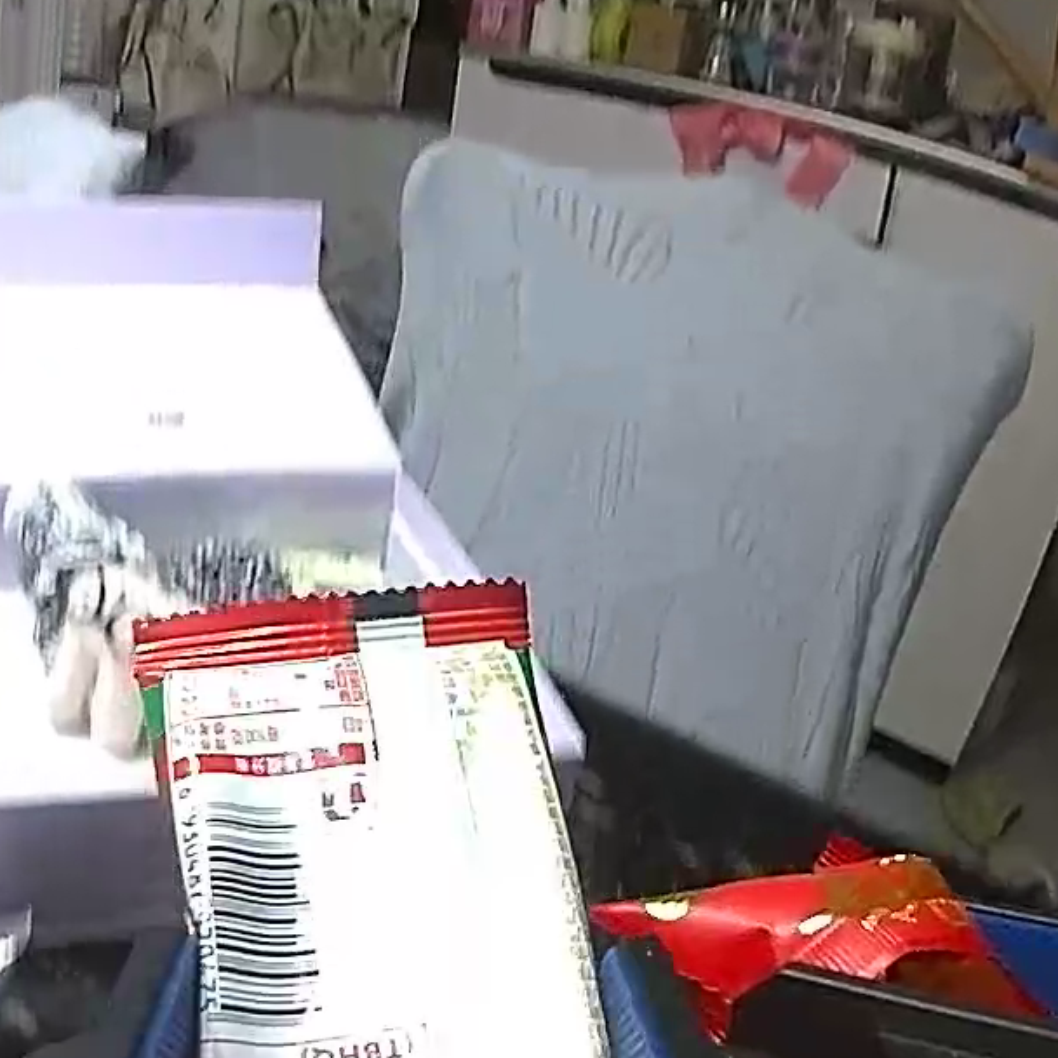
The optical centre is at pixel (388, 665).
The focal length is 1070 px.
> Using a camera-centered coordinate system with x right, y down, z forward, where is the barcode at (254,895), in inches?
(-0.6, 1.0, 4.9)
